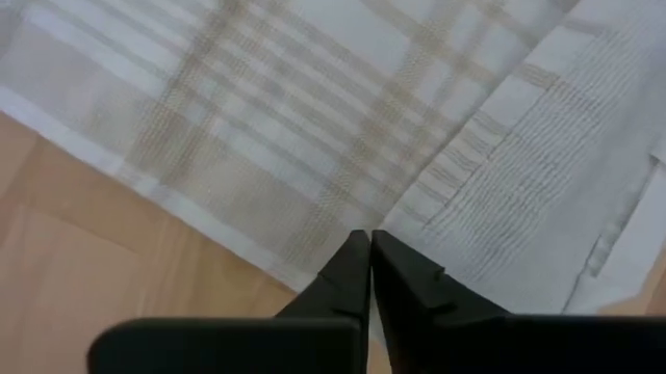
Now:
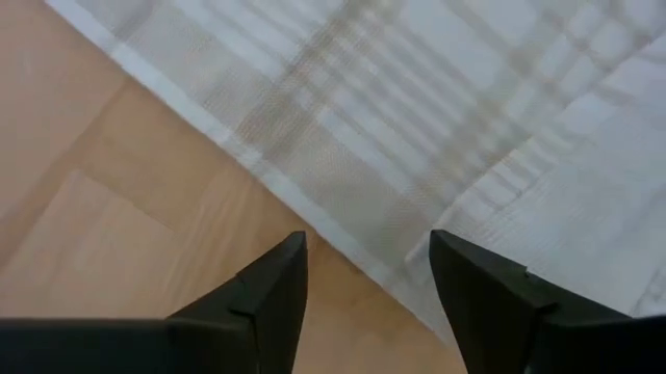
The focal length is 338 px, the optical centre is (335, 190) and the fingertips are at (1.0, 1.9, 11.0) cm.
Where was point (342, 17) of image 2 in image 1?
[222, 16]
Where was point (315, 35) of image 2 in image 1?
[194, 41]
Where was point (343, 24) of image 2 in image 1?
[224, 24]
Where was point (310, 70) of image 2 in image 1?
[195, 81]
